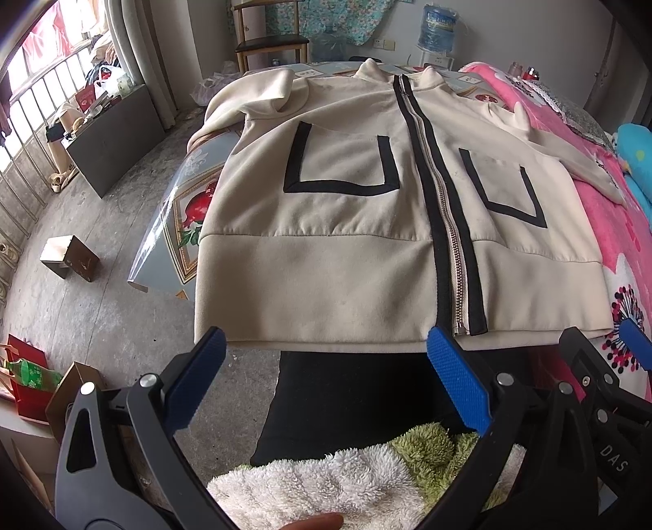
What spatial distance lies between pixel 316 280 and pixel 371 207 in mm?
84

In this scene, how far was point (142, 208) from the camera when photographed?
0.88 m

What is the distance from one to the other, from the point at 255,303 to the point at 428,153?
260 millimetres

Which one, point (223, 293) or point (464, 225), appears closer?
point (223, 293)

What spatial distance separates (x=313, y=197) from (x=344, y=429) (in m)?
0.22

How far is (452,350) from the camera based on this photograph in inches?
3.29

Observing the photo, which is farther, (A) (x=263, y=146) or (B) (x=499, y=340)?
(A) (x=263, y=146)

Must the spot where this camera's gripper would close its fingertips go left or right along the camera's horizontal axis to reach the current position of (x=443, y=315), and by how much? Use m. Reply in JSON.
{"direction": "right", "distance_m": 0.089}

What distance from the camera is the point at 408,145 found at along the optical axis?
27.5 centimetres

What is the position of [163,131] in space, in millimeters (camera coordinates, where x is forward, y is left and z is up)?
(1122, 979, 768)

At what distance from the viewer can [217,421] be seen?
0.52 meters

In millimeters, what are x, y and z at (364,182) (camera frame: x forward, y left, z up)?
(234, -37, 75)

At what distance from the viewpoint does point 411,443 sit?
15.5cm

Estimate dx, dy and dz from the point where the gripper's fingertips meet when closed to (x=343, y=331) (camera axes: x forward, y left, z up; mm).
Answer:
(39, -12, -15)

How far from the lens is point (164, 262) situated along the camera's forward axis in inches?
8.18

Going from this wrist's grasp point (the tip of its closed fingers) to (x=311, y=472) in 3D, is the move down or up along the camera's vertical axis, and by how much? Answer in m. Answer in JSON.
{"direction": "down", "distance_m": 0.128}

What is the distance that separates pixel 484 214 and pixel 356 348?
18.1cm

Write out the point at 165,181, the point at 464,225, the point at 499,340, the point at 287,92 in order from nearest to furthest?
the point at 499,340
the point at 464,225
the point at 287,92
the point at 165,181

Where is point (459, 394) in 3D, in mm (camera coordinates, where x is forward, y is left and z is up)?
(72, -48, -48)

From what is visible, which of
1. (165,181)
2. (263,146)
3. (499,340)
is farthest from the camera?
(165,181)

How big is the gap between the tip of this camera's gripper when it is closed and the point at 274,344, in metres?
0.06

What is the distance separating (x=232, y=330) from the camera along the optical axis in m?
0.16

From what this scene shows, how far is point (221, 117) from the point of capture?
303 millimetres

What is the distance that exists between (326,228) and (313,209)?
0.02m

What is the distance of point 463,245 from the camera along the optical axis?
19.6 cm

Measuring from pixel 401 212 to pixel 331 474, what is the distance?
22.9 cm

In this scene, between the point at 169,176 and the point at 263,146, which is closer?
the point at 263,146
